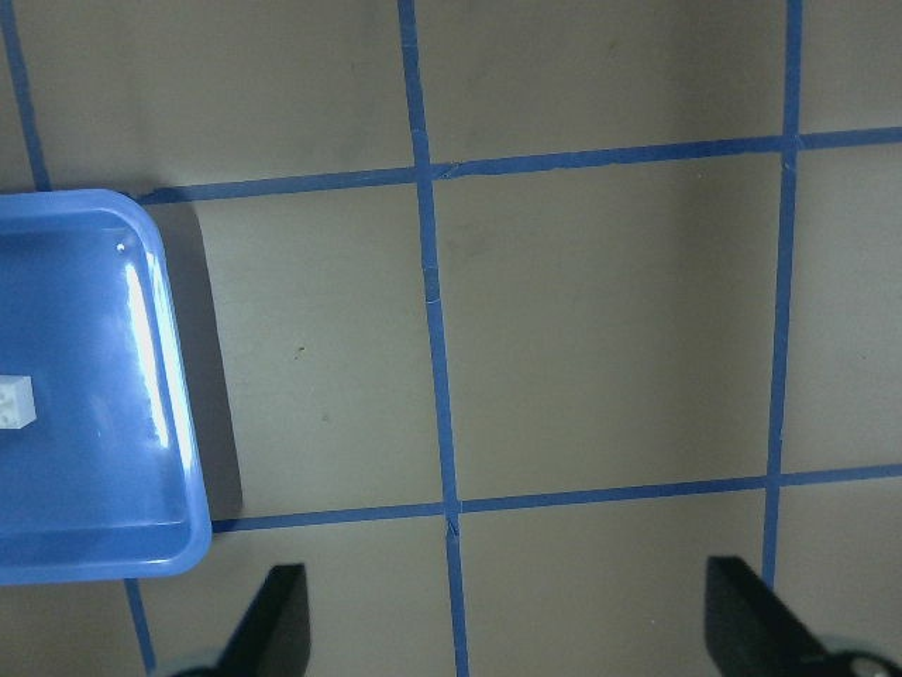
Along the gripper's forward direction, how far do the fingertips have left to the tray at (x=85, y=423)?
Still 29.7cm.

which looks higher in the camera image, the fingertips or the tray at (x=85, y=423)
In the camera image, the tray at (x=85, y=423) appears higher than the fingertips.

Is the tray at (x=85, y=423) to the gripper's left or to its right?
Easy: left.

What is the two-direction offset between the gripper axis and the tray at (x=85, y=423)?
Move the gripper 27.2cm left and 3.5cm down.

